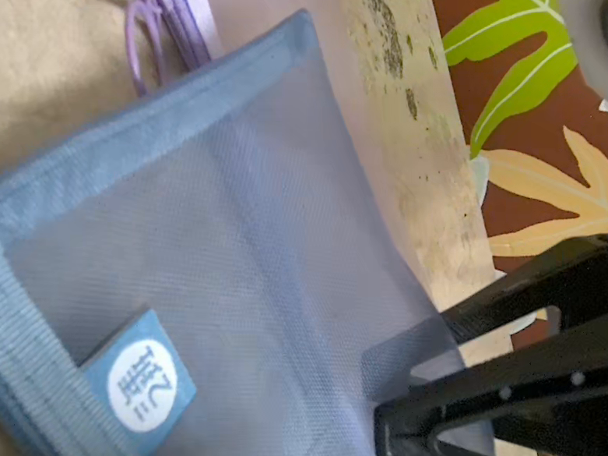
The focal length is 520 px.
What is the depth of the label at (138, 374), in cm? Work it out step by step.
Actual span ≈ 2.2 cm
Opposite edges: (112, 337), (174, 425)
Apparent span = √((174 − 112)² + (425 − 337)²) = 108 px
Distance = focal length × actual span ÷ apparent span = 520 × 2.2 ÷ 108 = 10.6 cm
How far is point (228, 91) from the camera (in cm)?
13.2
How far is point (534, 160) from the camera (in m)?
0.48
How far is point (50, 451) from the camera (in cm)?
8.3
